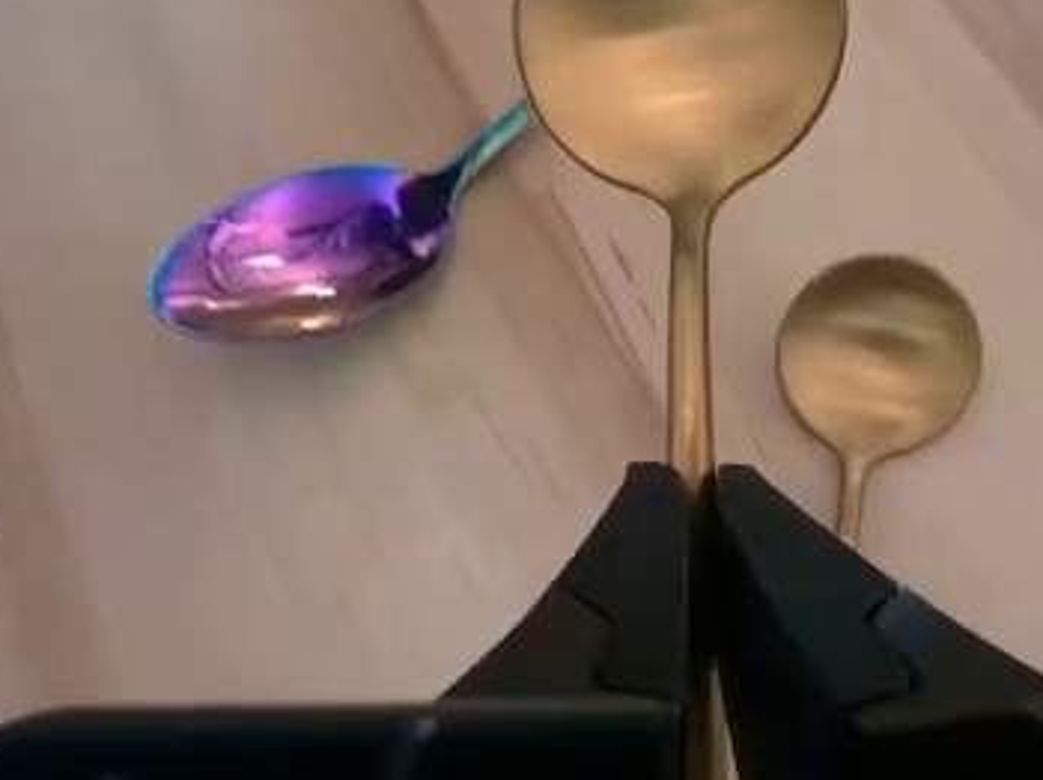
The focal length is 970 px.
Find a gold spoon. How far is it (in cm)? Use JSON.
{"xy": [877, 343], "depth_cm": 20.9}
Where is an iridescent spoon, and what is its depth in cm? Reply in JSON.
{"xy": [320, 242], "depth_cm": 21.3}
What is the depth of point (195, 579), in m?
0.21
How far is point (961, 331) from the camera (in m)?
0.21
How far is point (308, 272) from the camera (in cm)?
21.0
